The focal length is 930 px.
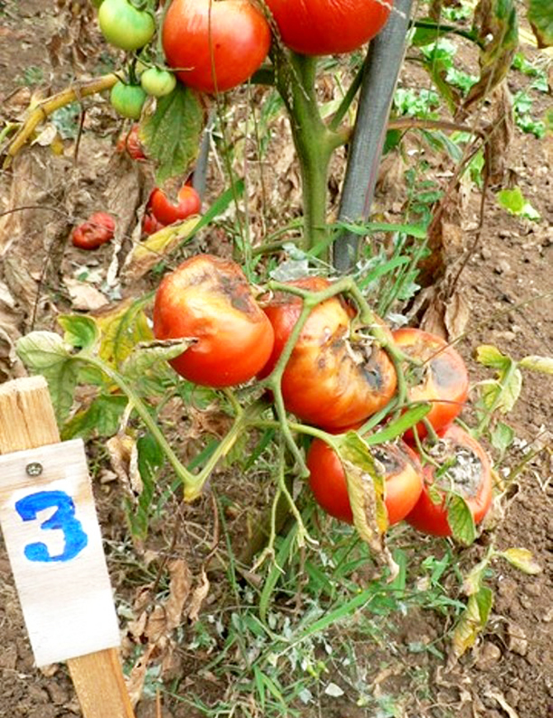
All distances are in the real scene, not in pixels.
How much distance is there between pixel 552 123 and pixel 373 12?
0.88 feet

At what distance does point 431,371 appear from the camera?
1032 millimetres

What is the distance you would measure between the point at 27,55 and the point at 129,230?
91.8 inches

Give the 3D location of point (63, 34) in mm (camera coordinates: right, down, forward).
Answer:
(-261, -398, 1140)

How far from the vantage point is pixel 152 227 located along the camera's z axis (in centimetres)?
206

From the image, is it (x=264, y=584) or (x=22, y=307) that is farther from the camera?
(x=264, y=584)

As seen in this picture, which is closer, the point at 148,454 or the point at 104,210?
the point at 148,454

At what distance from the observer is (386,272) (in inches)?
45.7

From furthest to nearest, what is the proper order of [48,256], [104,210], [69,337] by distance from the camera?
[104,210], [48,256], [69,337]

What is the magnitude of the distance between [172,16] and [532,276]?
1.80m

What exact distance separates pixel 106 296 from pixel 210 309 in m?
1.37

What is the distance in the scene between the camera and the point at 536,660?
151 cm

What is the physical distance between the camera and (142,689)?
120 centimetres

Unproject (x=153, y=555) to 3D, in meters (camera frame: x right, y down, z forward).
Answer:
(-0.18, 0.29, 1.37)

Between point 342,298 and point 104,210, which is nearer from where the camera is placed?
point 342,298

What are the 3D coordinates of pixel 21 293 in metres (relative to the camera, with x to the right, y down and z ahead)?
(-0.31, -0.08, 1.12)

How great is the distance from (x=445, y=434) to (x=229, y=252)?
1240 millimetres

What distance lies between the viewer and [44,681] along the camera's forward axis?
138cm

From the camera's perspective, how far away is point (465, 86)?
3.22m

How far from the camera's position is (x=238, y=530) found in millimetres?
1512

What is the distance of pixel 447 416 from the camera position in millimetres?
1056

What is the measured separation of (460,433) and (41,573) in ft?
1.66

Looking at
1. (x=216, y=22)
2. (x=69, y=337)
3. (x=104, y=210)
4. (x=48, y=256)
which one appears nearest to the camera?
(x=216, y=22)
